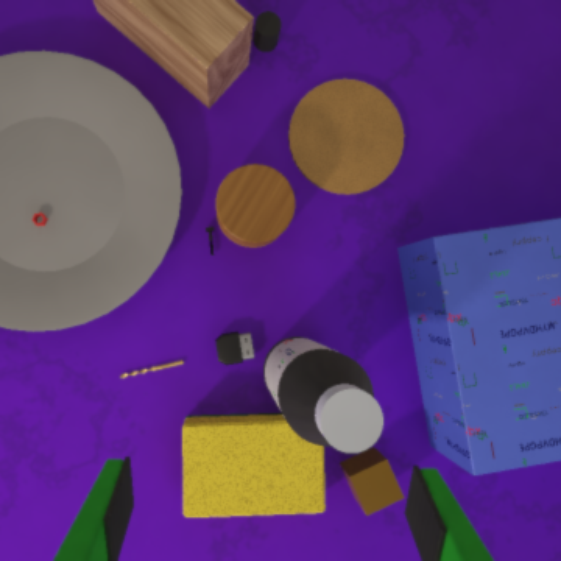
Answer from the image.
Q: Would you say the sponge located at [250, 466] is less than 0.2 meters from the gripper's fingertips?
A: nope
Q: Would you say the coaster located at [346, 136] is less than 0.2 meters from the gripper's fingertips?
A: nope
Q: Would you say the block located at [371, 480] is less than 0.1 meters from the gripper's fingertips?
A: nope
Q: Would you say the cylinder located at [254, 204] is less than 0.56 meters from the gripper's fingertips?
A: yep
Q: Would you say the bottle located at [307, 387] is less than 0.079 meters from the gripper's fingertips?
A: nope
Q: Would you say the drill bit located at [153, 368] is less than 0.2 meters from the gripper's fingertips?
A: nope
